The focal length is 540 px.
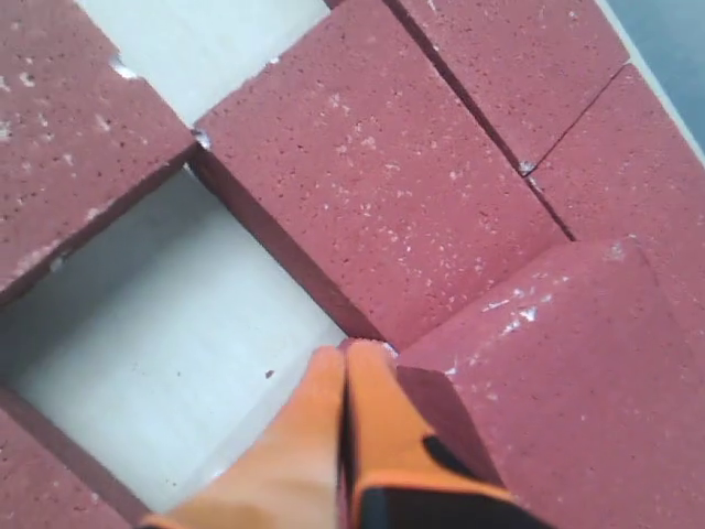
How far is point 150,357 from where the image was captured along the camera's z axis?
0.253 m

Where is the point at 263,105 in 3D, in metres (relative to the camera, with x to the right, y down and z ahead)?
(-0.039, -0.060, 0.240)

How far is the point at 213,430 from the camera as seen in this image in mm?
260

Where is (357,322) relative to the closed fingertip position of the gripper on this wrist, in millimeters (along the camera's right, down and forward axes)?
(3, 8, 143)

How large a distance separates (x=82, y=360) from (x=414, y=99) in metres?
0.197

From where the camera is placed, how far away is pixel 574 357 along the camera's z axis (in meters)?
0.229

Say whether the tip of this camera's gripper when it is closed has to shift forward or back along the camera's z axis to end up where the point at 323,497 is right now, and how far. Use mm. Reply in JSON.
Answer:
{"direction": "back", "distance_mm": 56}

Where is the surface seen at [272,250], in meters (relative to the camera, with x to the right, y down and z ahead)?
(-0.039, 0.005, 0.271)

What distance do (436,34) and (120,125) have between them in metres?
0.163

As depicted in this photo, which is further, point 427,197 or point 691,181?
point 691,181

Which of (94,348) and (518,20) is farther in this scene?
(518,20)

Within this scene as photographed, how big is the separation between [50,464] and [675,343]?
0.865ft

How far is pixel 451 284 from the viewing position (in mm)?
269

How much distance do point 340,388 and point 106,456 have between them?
194 millimetres

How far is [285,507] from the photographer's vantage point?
0.203 ft

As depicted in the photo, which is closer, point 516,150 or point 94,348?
point 94,348

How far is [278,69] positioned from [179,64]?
0.199 feet

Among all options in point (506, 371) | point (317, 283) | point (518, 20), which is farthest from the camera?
point (518, 20)

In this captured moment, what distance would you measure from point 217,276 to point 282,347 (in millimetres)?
49

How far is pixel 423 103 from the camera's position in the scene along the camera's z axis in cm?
27.5

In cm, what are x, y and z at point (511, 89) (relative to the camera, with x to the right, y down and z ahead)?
(8.7, -8.2, 29.8)

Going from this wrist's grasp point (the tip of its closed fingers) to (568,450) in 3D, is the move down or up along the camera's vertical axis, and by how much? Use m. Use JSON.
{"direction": "down", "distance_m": 0.053}

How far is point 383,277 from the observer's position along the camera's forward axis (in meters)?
0.255

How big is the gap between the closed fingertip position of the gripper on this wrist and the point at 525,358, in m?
0.122

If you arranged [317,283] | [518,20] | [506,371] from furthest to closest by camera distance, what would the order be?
[518,20], [317,283], [506,371]

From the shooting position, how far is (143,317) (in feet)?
0.829

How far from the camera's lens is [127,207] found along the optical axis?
24.1 cm
